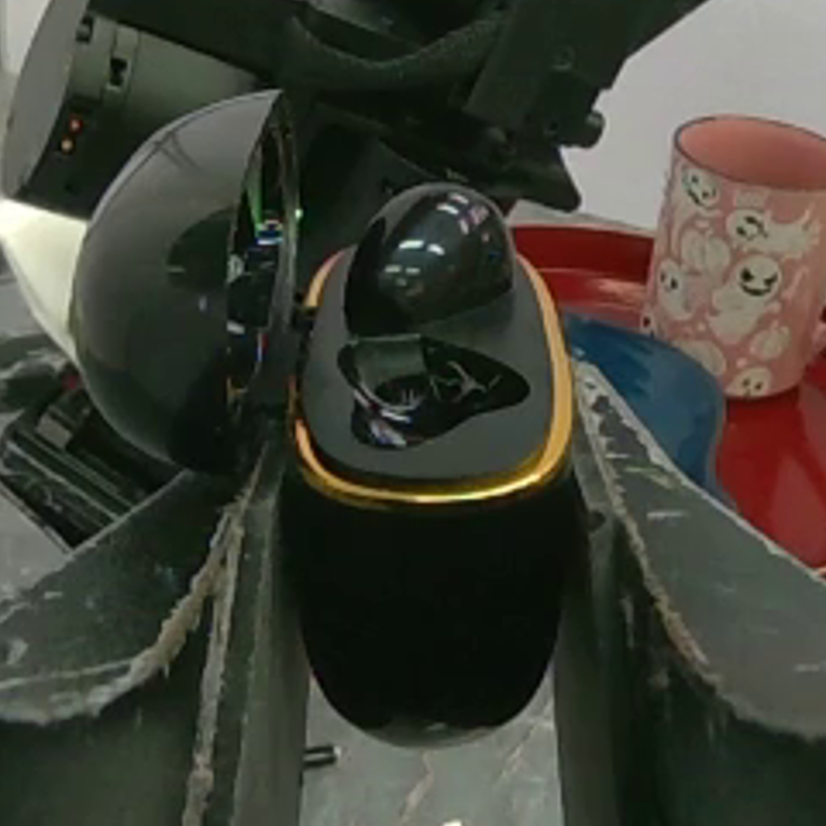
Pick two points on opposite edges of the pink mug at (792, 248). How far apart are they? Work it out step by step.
Real size ≈ 12.8 cm
Edges: (764, 394), (815, 134)
Size in pixels = √((815 - 764)² + (394 - 134)²) = 265 px
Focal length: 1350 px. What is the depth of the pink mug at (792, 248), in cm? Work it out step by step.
Distance from the camera = focal length × real size / size in pixels = 1350 × 12.8 / 265 = 65.2 cm
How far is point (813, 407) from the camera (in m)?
0.658
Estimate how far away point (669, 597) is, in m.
0.086
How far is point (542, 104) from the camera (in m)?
0.301
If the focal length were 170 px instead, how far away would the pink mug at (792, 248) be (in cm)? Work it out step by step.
Distance from the camera = focal length × real size / size in pixels = 170 × 12.8 / 265 = 8.2 cm
